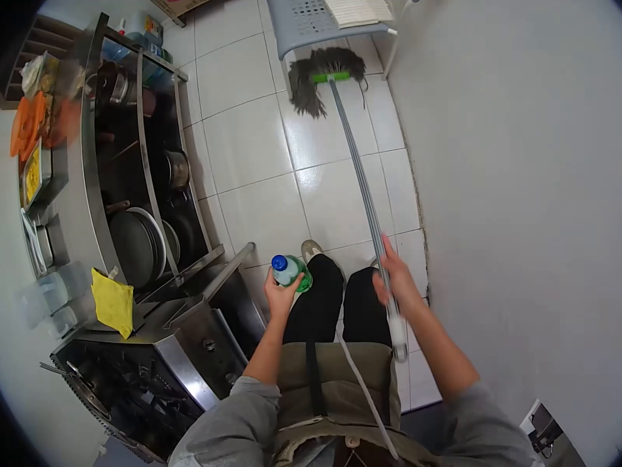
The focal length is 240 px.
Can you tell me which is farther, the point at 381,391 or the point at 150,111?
the point at 150,111

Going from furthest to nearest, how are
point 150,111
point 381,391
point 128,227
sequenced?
point 150,111, point 128,227, point 381,391

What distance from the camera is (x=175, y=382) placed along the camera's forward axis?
1.368ft

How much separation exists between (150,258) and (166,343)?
32.1 centimetres

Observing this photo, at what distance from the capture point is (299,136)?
1.028 m

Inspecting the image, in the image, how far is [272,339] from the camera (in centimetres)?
47.0

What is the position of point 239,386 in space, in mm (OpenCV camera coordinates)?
(-141, 288, 370)

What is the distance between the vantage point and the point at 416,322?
0.352 metres

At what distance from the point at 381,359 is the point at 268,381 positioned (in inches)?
11.65

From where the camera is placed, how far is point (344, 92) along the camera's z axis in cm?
95.4

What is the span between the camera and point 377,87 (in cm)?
94.0

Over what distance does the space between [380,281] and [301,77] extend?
977mm

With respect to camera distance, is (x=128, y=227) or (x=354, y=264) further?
(x=354, y=264)

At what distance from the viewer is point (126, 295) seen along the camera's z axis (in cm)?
42.7

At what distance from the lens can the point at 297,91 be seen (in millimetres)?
941

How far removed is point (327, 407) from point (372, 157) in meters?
0.995

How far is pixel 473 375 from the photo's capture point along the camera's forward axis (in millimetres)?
280

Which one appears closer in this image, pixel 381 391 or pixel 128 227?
pixel 381 391

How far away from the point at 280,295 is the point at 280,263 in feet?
0.316

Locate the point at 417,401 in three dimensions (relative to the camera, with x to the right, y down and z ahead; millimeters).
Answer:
(824, 1362, 1413)

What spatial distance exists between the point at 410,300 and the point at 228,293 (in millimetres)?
786

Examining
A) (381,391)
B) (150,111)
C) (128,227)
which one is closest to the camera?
(381,391)

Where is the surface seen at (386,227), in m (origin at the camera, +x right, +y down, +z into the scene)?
(0.363, -0.029, 1.105)
